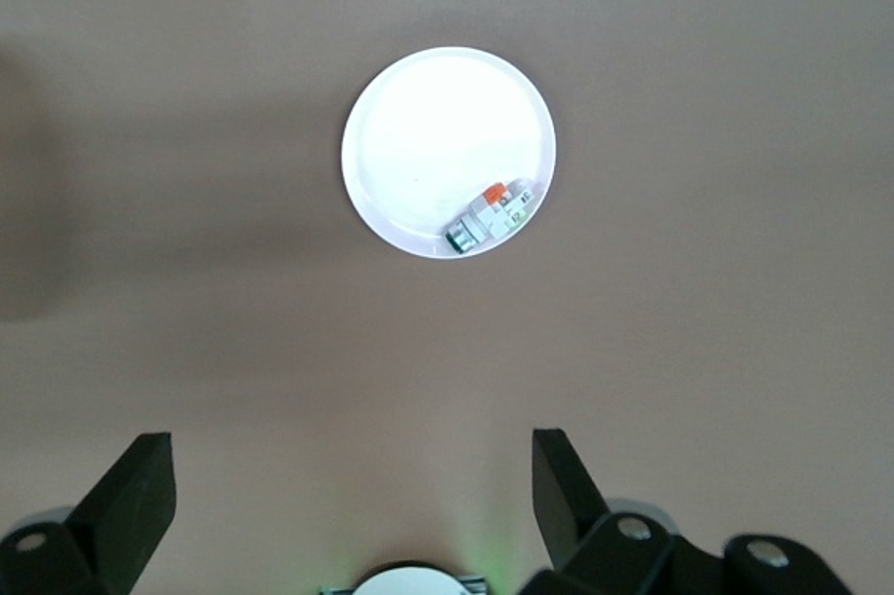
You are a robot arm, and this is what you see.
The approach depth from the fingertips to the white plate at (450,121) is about 37.6 cm.
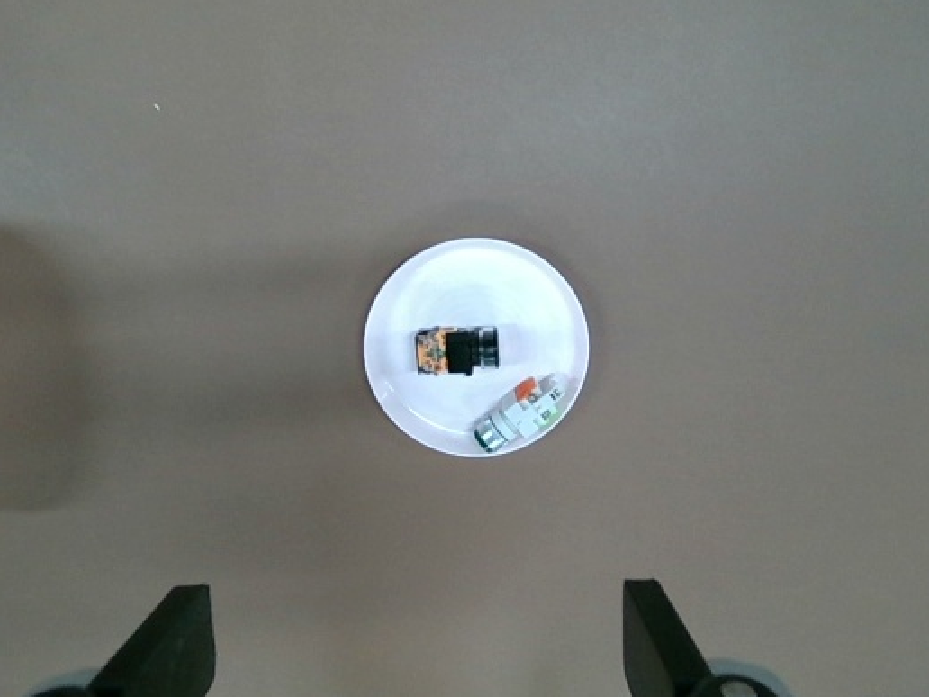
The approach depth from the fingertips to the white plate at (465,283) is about 41.8 cm.
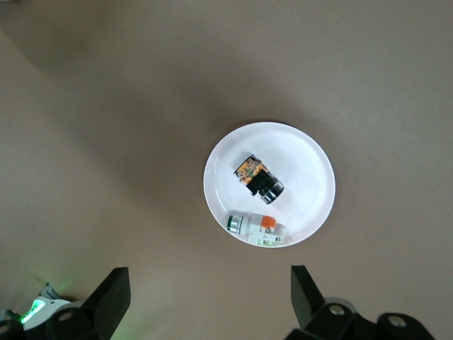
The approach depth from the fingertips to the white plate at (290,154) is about 22.0 cm.
